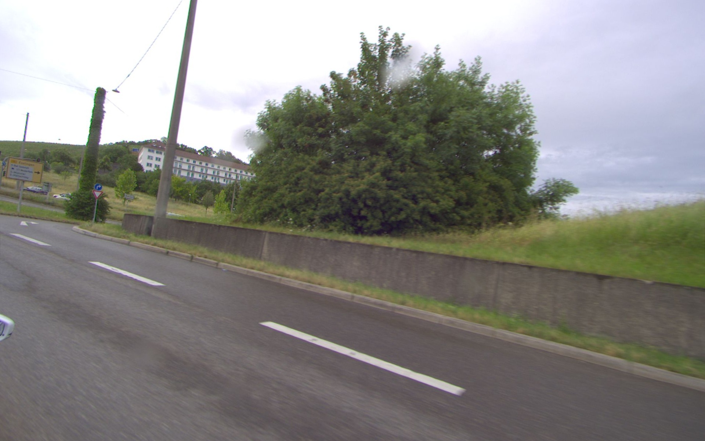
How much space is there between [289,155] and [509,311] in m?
11.2

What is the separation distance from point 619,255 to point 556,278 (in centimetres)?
224

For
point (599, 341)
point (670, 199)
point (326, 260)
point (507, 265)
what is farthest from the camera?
point (670, 199)

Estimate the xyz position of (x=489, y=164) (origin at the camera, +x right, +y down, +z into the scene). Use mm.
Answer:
(5449, -2567, 14611)

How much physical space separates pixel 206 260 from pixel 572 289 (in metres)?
10.4

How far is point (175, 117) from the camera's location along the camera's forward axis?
16272 mm

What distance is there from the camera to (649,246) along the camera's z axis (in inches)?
354

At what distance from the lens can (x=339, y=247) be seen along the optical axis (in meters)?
10.6

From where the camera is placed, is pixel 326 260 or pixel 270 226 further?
pixel 270 226

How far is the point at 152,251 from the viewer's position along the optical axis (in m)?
13.1

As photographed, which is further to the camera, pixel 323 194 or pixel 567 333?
pixel 323 194

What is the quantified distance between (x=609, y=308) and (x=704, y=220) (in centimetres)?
464

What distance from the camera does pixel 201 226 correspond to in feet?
46.5

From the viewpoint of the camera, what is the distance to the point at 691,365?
5.76 metres

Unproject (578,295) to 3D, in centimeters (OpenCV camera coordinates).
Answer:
(452, 126, 730)

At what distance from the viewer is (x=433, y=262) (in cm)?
904

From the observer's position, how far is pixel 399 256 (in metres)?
9.56

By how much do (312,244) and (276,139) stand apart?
7.40 meters

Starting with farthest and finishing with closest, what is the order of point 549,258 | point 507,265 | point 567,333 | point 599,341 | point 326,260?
1. point 326,260
2. point 549,258
3. point 507,265
4. point 567,333
5. point 599,341

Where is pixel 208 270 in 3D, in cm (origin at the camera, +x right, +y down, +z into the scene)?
(-421, 111, 1046)

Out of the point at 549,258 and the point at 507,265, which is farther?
the point at 549,258

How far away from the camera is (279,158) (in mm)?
15338

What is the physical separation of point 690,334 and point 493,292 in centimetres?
330
